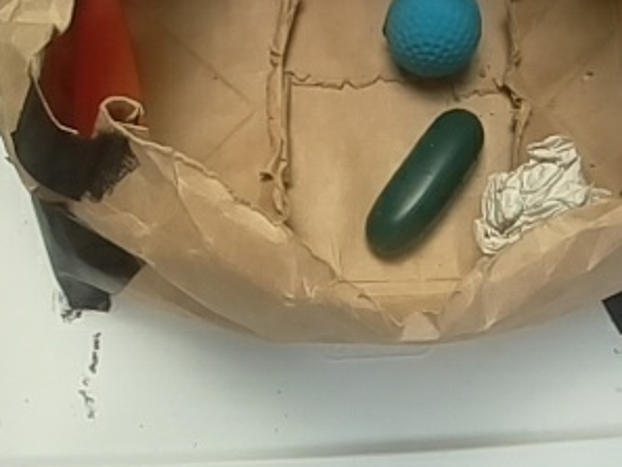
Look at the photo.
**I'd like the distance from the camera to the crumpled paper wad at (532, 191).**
The depth is 0.268 metres.

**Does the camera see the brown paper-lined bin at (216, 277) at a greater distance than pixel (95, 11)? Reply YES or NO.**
NO

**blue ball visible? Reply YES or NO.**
YES

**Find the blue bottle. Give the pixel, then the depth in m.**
I don't see the blue bottle anywhere in the frame.

